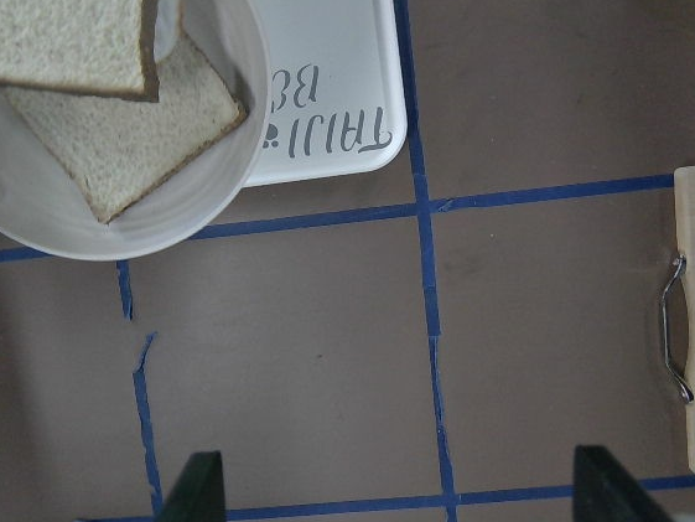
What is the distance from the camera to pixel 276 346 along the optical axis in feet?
1.53

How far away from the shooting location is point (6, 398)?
49.0 centimetres

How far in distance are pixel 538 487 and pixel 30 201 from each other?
42.2 centimetres

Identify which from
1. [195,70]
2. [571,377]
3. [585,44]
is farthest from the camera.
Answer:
[571,377]

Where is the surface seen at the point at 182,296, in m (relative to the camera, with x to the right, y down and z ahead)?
(-0.132, 0.029, 0.465)

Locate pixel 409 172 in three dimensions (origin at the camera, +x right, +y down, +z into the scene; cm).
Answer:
(4.8, -6.8, 44.5)

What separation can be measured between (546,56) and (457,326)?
0.708 ft

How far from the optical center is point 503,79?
43.2 centimetres

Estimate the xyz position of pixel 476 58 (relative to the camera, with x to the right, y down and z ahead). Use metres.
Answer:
(0.097, -0.152, 0.431)

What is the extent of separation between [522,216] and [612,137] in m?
0.09

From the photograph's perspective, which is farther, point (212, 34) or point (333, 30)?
point (333, 30)

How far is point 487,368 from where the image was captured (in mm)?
459

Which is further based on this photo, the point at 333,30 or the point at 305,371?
the point at 305,371

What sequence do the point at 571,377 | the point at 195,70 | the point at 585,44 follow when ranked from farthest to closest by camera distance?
the point at 571,377
the point at 585,44
the point at 195,70

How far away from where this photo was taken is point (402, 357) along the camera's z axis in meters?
0.46

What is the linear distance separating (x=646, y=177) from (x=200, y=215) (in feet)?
1.08

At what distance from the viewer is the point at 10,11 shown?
25.6 cm

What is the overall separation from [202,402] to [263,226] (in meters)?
0.15

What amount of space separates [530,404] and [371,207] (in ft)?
0.66

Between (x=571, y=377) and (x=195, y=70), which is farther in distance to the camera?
(x=571, y=377)

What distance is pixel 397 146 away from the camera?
0.43 meters

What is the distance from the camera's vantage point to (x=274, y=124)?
0.45m

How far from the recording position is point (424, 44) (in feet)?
1.42
